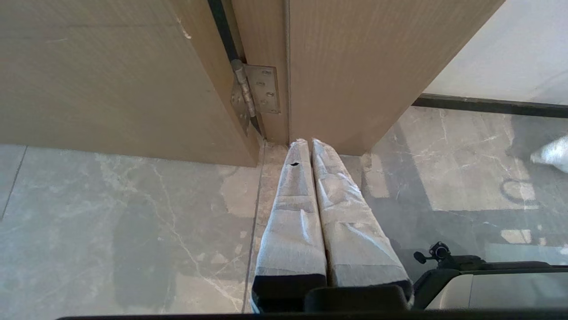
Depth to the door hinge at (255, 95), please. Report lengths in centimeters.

48.5 centimeters.

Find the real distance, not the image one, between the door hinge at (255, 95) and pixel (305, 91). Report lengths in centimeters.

9.5 centimeters.

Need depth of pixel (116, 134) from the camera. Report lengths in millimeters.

540 millimeters.

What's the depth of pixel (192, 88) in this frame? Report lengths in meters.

0.329 meters.

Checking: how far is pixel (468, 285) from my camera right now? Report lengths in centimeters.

40.3 centimeters.

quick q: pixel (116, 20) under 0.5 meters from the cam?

Yep.

